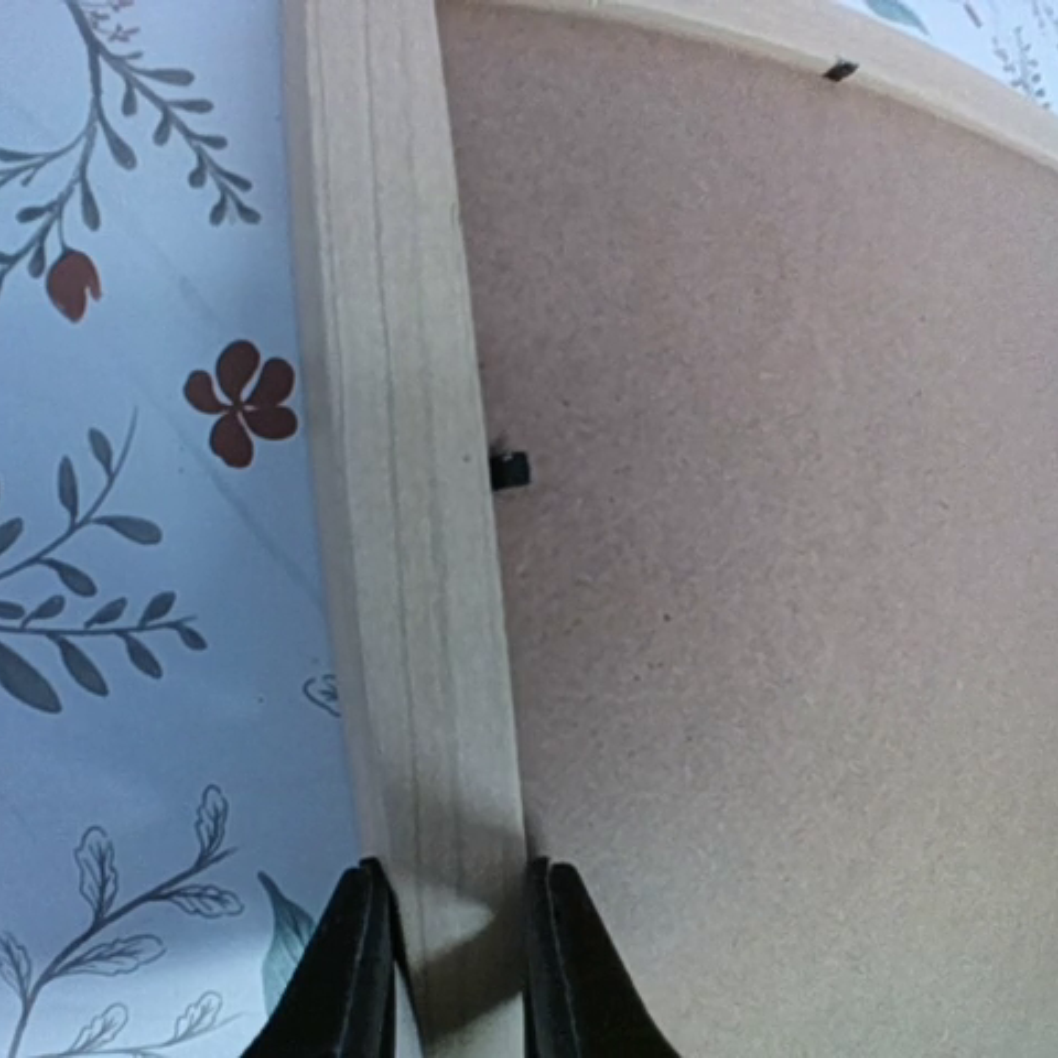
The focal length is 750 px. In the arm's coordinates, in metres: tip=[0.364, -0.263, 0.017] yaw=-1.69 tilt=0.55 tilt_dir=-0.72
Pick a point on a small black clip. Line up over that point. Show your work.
Small black clip: at (510, 468)
Going straight down, the gripper lands at: (430, 861)
Gap right in the image ~ 0.011 m
Gap up in the image ~ 0.059 m
Image right, in the arm's axes = (cos(yaw), sin(yaw)) = (cos(-1.69), sin(-1.69)) = (-0.119, -0.993)
Image up, in the arm's axes = (-sin(yaw), cos(yaw)) = (0.993, -0.119)
Move = gap right * image right + gap up * image up = 0.011 * (-0.119, -0.993) + 0.059 * (0.993, -0.119) = (0.057, -0.018) m
Goal = tip + move = (0.364, -0.263) + (0.057, -0.018) = (0.421, -0.281) m
Distance to move = sqrt(0.057**2 + (-0.018)**2) = 0.060 m
Lined up before moving (within 0.02 m)? 0.060 >= 0.02, so no
